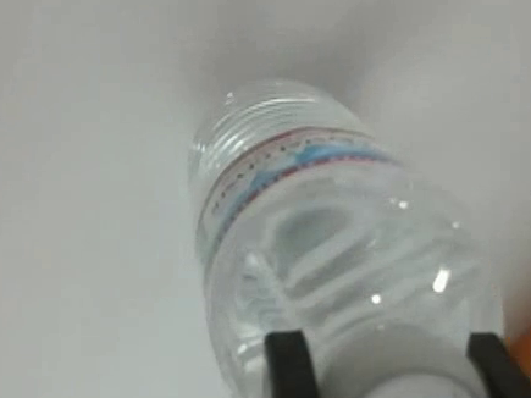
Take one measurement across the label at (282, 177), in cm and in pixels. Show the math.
Real size ≈ 4.5 cm
Endpoints: (198, 223), (362, 134)
Apparent size = √((362 − 198)² + (223 − 134)²) = 187 px
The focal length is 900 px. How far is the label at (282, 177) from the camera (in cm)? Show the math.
Depth = focal length × real size ÷ apparent size = 900 × 4.5 ÷ 187 = 21.7 cm
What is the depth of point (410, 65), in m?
0.33
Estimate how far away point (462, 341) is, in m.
0.16
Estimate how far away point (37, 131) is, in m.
0.34
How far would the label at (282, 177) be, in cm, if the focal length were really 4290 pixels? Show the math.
Depth = focal length × real size ÷ apparent size = 4290 × 4.5 ÷ 187 = 103.2 cm
